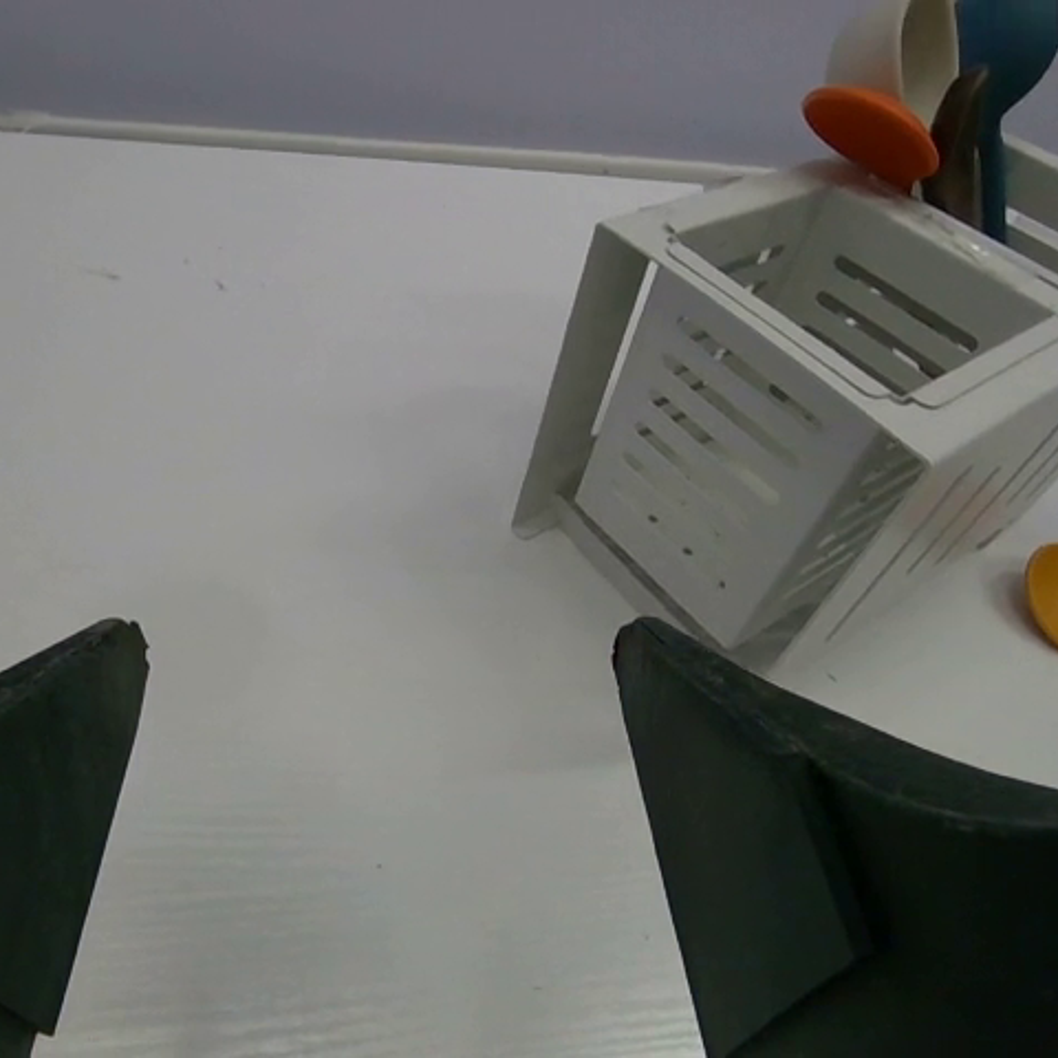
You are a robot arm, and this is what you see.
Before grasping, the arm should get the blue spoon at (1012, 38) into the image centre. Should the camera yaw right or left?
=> right
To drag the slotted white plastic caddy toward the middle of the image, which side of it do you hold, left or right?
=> left
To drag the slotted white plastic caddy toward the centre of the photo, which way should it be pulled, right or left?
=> left
